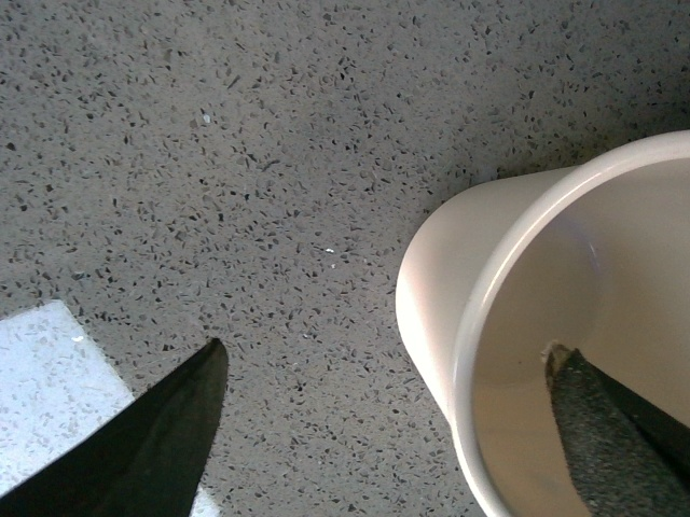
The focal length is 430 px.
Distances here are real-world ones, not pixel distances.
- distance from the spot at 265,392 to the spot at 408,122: 4.5 inches
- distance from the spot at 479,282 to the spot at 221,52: 4.9 inches
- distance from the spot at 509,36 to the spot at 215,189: 4.7 inches
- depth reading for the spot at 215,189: 6.0 inches
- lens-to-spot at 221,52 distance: 5.8 inches
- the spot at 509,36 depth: 6.1 inches
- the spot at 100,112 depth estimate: 5.8 inches
